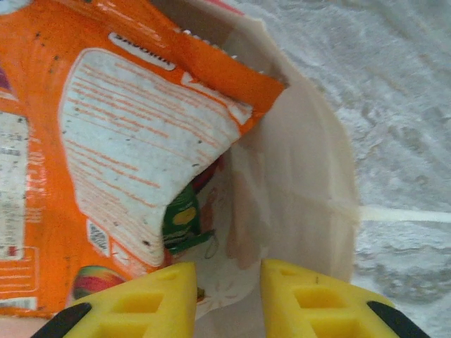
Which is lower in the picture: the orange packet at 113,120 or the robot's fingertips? the robot's fingertips
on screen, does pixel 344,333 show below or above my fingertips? below
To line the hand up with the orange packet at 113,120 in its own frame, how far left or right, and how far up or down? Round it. 0.04 m left, then 0.05 m up
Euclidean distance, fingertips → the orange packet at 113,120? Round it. 0.06 m
